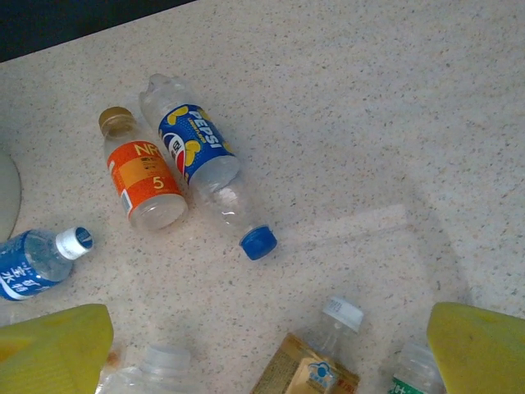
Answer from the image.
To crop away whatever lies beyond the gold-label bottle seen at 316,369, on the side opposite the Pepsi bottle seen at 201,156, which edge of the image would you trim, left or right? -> right
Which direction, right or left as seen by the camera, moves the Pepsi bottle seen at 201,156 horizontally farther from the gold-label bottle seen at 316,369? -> left
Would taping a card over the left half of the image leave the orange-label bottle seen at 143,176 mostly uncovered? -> no
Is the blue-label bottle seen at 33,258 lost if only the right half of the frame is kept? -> yes
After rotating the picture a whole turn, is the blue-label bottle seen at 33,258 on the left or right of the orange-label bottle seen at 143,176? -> left
